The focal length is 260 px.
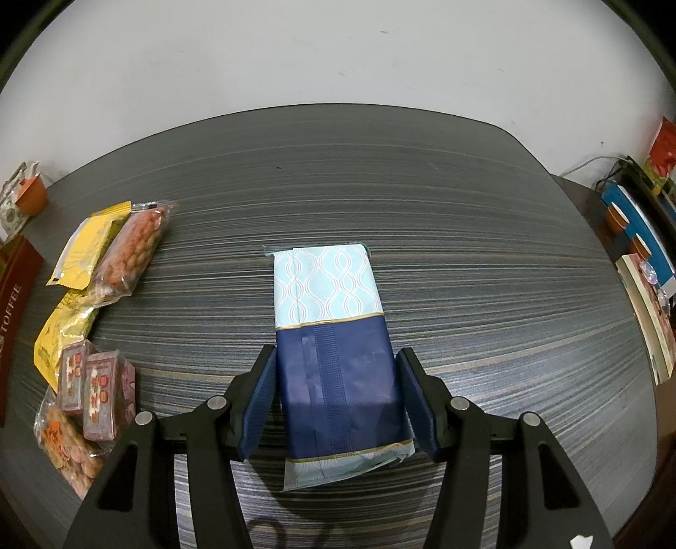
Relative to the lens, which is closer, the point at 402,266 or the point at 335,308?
the point at 335,308

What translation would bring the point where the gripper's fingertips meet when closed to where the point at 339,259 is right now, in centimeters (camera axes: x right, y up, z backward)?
(0.1, 5.0, -0.8)

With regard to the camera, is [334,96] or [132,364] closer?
[132,364]

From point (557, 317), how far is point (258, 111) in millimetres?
447

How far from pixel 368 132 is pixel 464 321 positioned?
0.242m

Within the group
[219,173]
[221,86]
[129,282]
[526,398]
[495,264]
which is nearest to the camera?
[526,398]

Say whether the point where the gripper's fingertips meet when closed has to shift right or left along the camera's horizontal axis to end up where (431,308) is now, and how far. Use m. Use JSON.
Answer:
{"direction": "right", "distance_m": 0.054}

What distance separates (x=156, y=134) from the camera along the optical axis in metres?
0.318

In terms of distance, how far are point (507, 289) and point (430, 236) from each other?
2.65 inches

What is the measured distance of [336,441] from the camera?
0.090 m

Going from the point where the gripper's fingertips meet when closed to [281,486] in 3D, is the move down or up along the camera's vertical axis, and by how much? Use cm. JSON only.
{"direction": "down", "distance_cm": 5.5}

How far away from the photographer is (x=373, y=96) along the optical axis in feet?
1.066

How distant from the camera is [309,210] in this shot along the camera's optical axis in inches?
7.31

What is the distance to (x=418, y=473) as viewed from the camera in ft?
0.312

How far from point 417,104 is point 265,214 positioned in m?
0.337

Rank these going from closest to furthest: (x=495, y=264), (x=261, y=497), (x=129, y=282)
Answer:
(x=261, y=497), (x=129, y=282), (x=495, y=264)

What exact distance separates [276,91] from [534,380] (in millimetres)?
455

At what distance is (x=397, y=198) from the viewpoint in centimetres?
19.7

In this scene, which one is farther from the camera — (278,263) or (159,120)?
(159,120)

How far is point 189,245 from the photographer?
0.169 metres

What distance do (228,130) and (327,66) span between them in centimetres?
17.3

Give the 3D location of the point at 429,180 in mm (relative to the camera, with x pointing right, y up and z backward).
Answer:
(86, 96, -214)

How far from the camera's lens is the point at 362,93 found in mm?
320

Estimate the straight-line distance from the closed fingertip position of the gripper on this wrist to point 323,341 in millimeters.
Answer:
22

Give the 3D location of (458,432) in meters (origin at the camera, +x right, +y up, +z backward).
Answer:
(0.037, -0.044, -0.063)

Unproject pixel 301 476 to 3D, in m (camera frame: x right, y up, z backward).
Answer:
(-0.014, -0.077, -0.083)

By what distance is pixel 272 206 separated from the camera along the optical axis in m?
0.189
